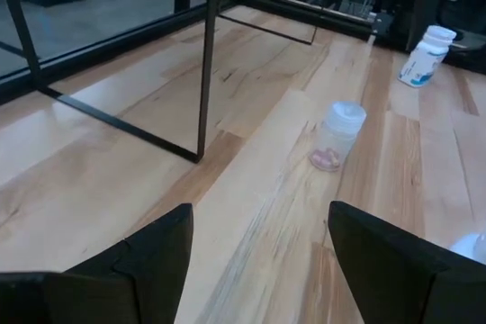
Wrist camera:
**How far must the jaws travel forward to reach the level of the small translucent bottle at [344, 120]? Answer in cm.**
15.3

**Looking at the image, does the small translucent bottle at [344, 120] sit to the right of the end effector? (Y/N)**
Y

